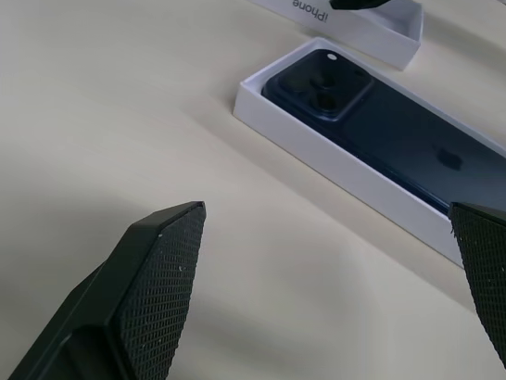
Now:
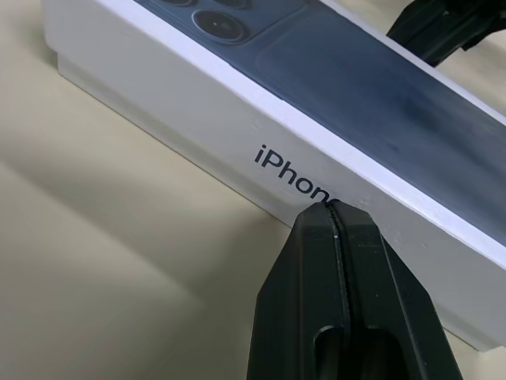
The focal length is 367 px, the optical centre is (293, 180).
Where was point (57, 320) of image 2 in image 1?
[260, 245]
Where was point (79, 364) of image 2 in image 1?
[274, 268]
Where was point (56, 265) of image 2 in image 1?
[254, 219]
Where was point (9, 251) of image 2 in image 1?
[232, 210]
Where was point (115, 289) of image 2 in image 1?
[285, 234]
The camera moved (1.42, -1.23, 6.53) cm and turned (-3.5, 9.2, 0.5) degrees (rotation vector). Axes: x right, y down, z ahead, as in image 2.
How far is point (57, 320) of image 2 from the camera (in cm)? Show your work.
In image 1: (260, 245)
Lens distortion: small
Corrected for the turn = (260, 245) rotated by (3.5, -9.2, -0.5) degrees = (200, 224)
Disparity in x = 200 − 57 = 143 px
Pixels from centre = 200 − 293 = -93 px
Depth = (focal length × move right − pixels from centre × move ahead) ÷ disparity = (367 × 1.42 − (-93) × 6.53) ÷ 143 = (521.14 − (-607.29)) ÷ 143 = 1128.43 ÷ 143 = 7.9 cm
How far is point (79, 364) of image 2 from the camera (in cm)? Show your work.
In image 1: (274, 268)
Lens distortion: too large to triangulate
Estimated depth ≈ 7.3 cm
